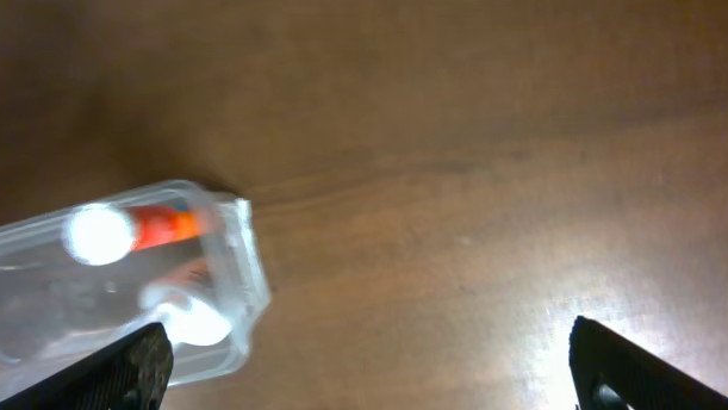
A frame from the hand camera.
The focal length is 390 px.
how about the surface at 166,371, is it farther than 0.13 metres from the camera No.
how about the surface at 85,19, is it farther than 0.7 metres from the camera No.
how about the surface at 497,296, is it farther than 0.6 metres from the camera No.
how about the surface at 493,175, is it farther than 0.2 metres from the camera Yes.
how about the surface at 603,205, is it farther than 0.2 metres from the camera Yes.
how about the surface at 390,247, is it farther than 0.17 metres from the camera Yes.
